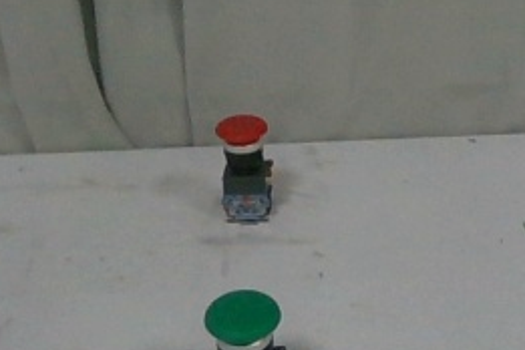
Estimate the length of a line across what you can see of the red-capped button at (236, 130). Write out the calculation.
Actual size ≈ 3.6 cm
Edges: (216, 130), (266, 130)
Size in pixels = 266 − 216 = 50 px
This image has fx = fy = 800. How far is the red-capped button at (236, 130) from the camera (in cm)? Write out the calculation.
Distance = focal length × actual size ÷ size in pixels = 800 × 3.6 ÷ 50 = 57.6 cm
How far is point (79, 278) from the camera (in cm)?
55.4
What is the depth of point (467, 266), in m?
0.56
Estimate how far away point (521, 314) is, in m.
0.51
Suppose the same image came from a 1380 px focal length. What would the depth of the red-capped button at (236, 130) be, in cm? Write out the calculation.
Distance = focal length × actual size ÷ size in pixels = 1380 × 3.6 ÷ 50 = 99.4 cm
